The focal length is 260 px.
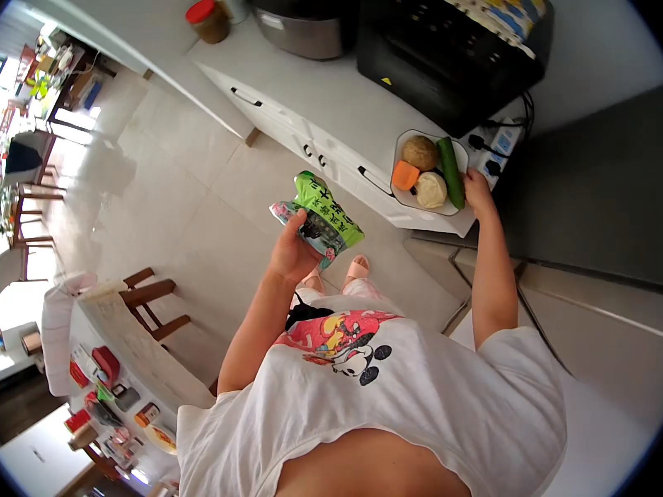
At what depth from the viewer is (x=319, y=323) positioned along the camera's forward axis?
370 millimetres

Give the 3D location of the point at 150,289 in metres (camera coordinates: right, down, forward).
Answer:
(-0.975, 0.237, 1.122)

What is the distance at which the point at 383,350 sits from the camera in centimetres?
26.3

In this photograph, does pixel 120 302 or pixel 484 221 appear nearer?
pixel 484 221

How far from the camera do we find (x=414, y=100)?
0.47m

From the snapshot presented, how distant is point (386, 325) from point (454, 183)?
315mm

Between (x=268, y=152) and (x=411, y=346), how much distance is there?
1290 mm

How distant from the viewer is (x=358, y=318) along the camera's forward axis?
0.33 metres

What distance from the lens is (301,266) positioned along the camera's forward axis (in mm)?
397

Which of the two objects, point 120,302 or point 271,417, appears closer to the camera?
point 271,417

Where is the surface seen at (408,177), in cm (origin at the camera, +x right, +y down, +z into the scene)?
(15.0, -13.7, 47.0)

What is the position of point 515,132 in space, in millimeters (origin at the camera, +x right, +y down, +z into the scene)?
(460, -277, 462)

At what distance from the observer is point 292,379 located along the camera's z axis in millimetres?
234

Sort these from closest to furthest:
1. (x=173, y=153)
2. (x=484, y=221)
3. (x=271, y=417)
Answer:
(x=271, y=417), (x=484, y=221), (x=173, y=153)

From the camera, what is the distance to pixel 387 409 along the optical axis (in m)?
0.18

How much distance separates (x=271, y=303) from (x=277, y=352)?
0.10m

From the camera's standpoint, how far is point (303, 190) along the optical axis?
36.8 cm

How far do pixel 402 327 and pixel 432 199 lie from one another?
0.28 m

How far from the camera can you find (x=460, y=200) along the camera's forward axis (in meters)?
0.46

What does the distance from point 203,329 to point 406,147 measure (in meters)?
1.50

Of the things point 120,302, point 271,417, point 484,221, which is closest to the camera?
point 271,417

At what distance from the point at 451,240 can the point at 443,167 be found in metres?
0.41

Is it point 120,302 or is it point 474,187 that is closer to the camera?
point 474,187
